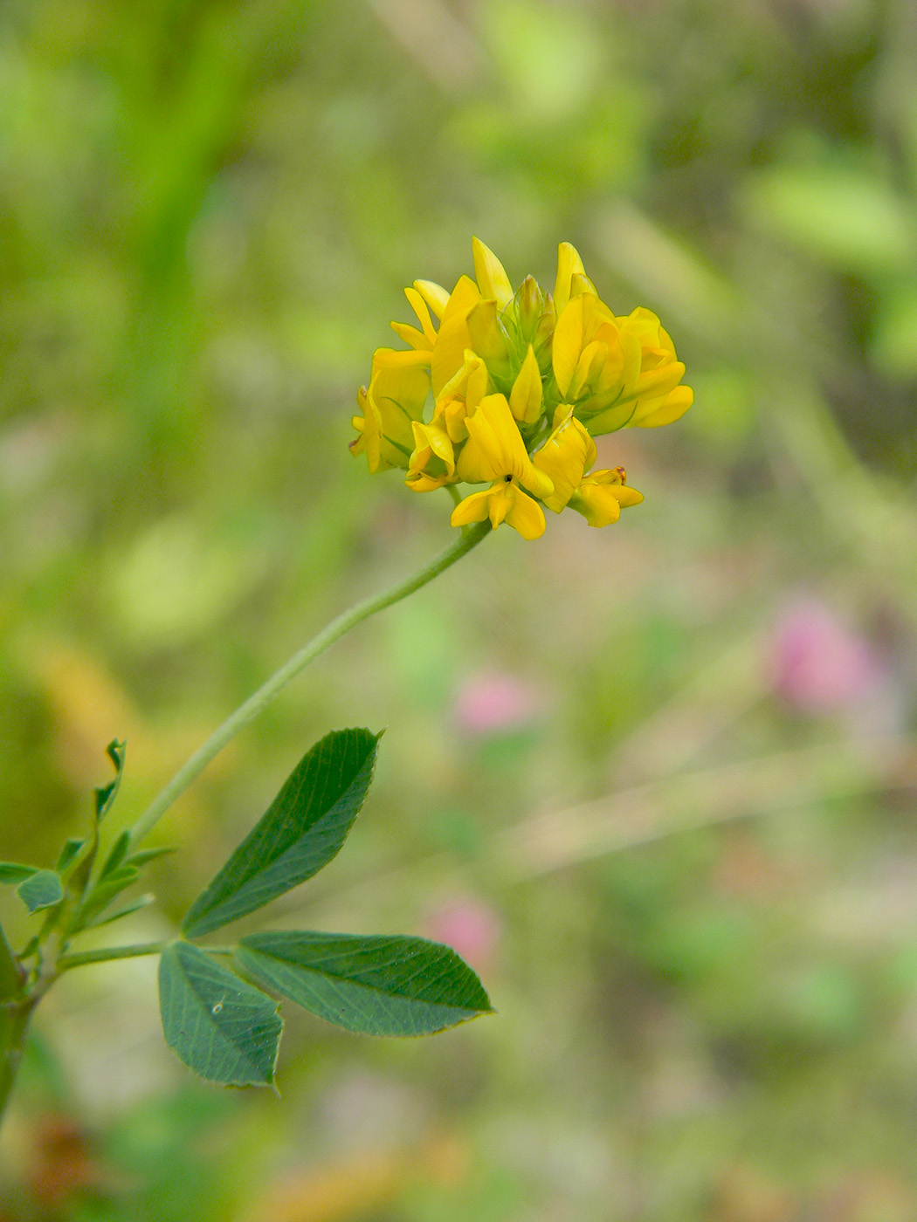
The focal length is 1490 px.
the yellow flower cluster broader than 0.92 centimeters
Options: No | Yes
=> Yes
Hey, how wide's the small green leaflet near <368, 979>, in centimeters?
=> 0.6 centimeters.
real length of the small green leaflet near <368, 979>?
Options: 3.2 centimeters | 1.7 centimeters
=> 1.7 centimeters
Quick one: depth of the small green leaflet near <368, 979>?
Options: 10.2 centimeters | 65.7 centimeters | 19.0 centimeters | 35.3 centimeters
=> 10.2 centimeters
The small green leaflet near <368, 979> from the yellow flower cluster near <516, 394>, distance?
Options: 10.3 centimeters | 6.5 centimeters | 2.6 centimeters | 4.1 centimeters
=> 4.1 centimeters
